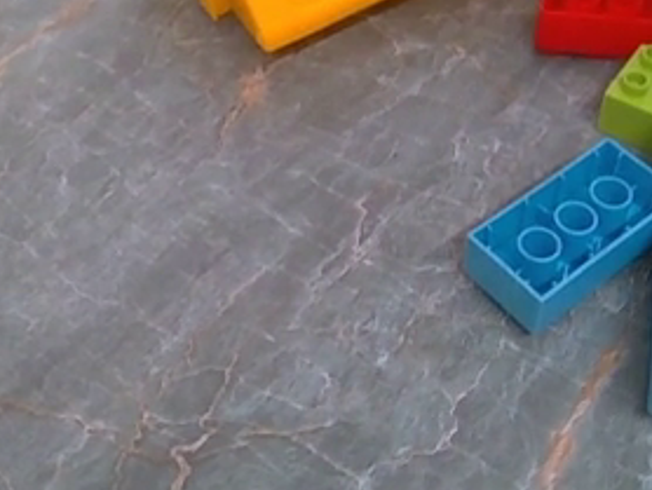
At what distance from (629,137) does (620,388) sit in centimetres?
9.9

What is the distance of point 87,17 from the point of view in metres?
0.395

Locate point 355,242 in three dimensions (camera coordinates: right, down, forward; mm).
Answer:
(10, -1, 316)

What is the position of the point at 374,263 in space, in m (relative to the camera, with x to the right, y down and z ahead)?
(0.016, 0.006, 0.310)

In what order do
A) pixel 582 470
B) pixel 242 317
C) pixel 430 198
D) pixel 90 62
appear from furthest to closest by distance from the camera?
pixel 90 62, pixel 430 198, pixel 242 317, pixel 582 470

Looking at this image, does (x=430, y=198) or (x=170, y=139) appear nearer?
(x=430, y=198)

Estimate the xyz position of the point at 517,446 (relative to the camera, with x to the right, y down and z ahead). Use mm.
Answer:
(54, 57, 270)

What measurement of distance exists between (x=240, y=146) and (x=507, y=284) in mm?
117

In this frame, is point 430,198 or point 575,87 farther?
point 575,87

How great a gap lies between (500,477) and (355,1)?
182mm

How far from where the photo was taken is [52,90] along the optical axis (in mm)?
368

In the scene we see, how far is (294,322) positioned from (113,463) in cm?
7.0

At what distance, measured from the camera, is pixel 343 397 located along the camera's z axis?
11.08 inches

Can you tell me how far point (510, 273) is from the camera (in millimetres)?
278

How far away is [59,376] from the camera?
290 mm

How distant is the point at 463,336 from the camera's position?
29.2 cm

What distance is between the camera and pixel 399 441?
0.894 feet

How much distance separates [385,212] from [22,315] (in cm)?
12.7

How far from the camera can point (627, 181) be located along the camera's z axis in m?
0.304

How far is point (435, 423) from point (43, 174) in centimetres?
17.1

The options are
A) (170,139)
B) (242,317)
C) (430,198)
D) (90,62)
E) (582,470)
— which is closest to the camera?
(582,470)

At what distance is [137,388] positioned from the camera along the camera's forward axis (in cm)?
28.6

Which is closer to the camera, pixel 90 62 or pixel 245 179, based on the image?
pixel 245 179
